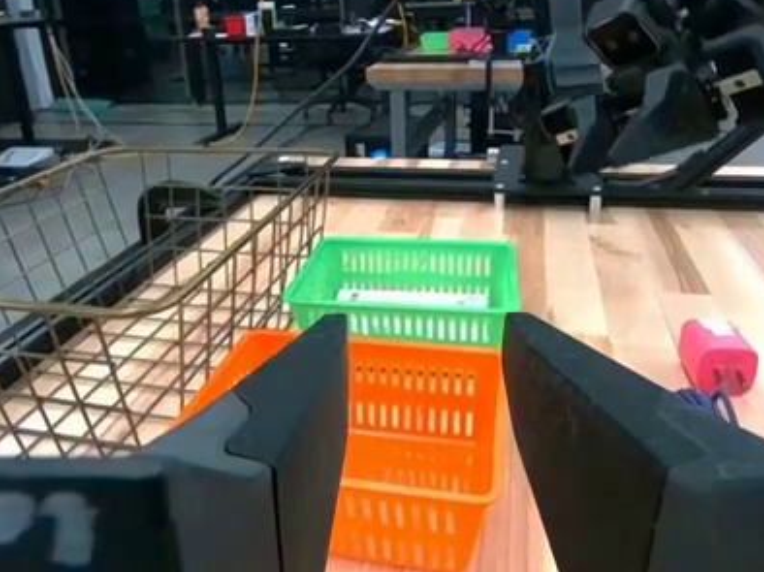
Estimate the straight-line distance from the gripper tips to the orange bin at (423, 452).
(1) 18.5 cm
(2) 25.9 cm

2

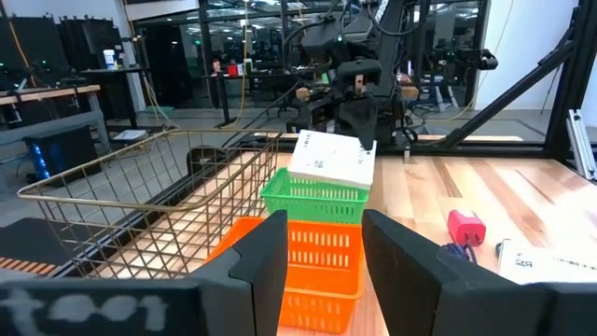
Estimate the straight-line distance from the gripper tips to the orange bin at (324, 275).
(1) 41.3 cm
(2) 16.2 cm
(3) 25.9 cm

3

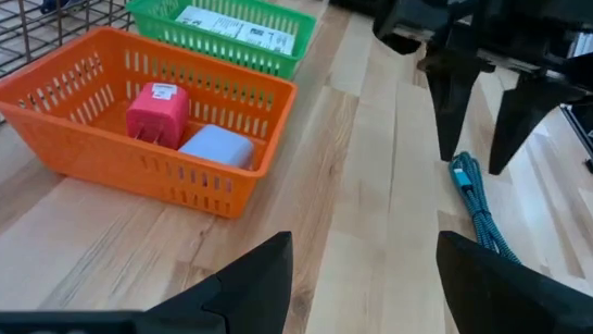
Estimate the straight-line distance from the gripper tips to the orange slotted bin at (63, 100).
(1) 47.8 cm
(2) 192.3 cm
(3) 95.9 cm
(4) 23.8 cm

4

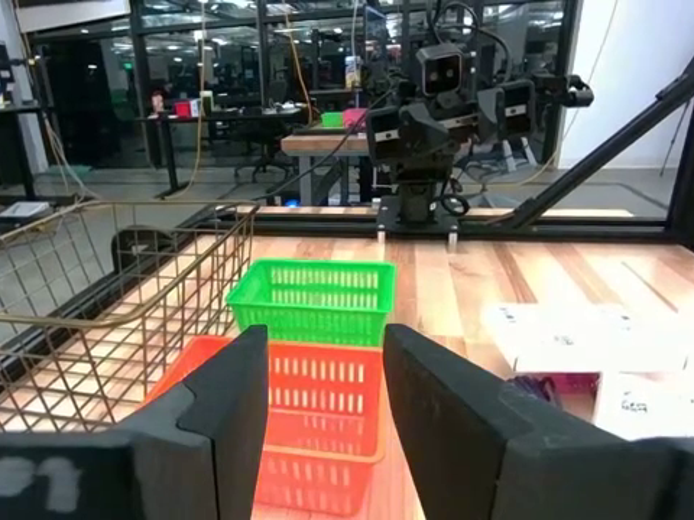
Estimate the straight-line distance from the gripper tips to the orange bin at (324, 435).
(1) 14.6 cm
(2) 8.4 cm
(3) 4.9 cm
(4) 25.4 cm

4

